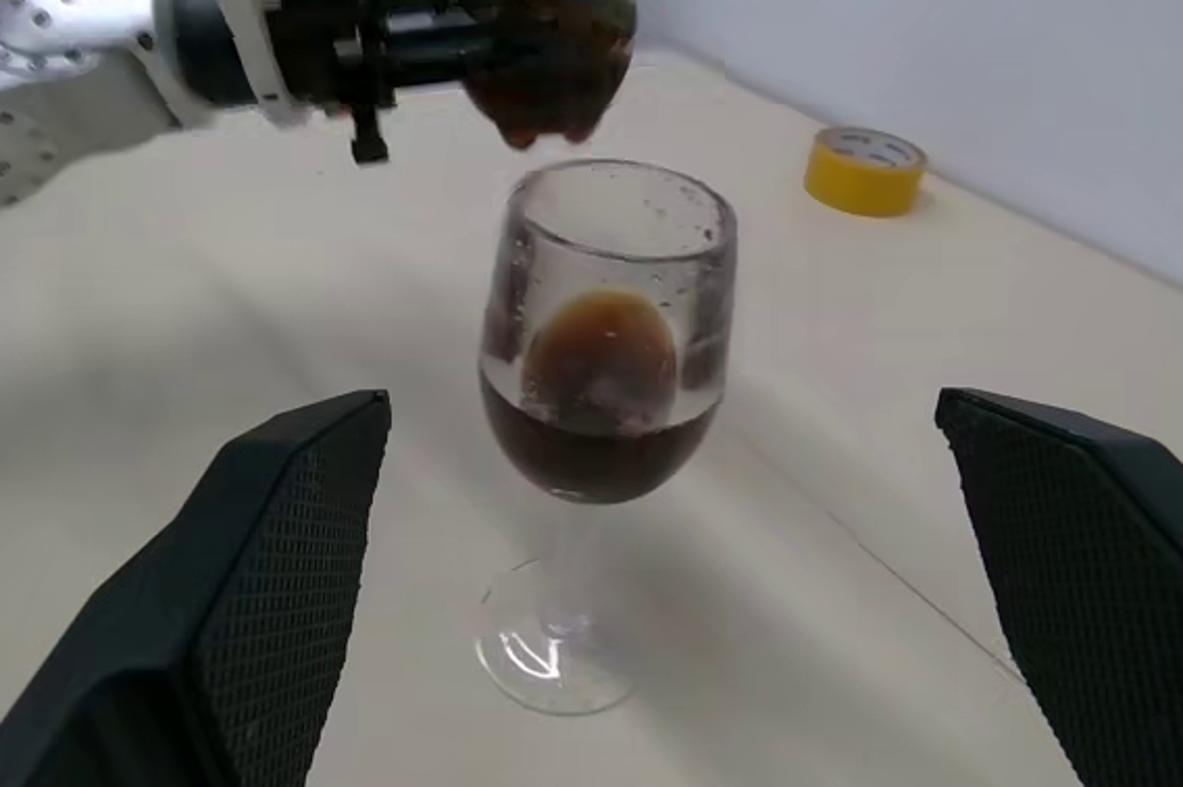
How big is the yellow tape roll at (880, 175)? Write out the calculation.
Physical size ≈ 8.2 cm
Edges: (809, 161), (920, 183)
Size in pixels = √((920 − 809)² + (183 − 161)²) = 113 px
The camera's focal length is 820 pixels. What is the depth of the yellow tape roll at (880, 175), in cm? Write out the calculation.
Distance = focal length × physical size ÷ size in pixels = 820 × 8.2 ÷ 113 = 59.5 cm
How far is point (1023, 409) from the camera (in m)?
0.089
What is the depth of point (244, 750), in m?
0.063
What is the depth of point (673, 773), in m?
0.269
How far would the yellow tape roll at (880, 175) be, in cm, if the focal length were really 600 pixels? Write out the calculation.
Distance = focal length × physical size ÷ size in pixels = 600 × 8.2 ÷ 113 = 43.5 cm
